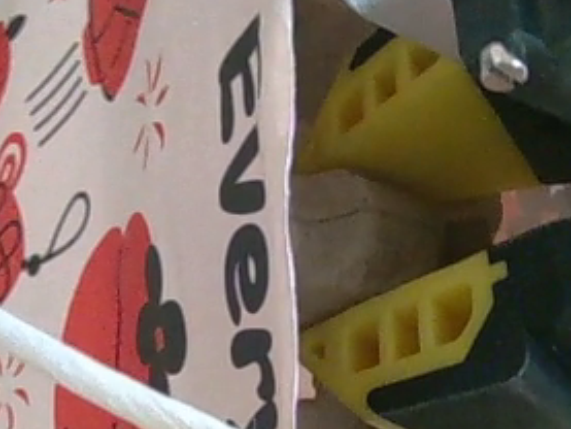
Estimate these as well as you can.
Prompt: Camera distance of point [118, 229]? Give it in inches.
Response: I'd say 5.4 in.

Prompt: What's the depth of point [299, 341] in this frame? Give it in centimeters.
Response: I'd say 18.0 cm.

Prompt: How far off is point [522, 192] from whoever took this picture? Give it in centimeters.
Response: 20.4 cm, roughly.

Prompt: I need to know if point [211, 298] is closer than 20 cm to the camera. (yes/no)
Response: yes

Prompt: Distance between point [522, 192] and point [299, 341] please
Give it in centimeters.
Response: About 7.0 cm, straight-line.

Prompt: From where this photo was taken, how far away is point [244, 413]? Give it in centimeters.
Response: Looks like 9.6 cm.

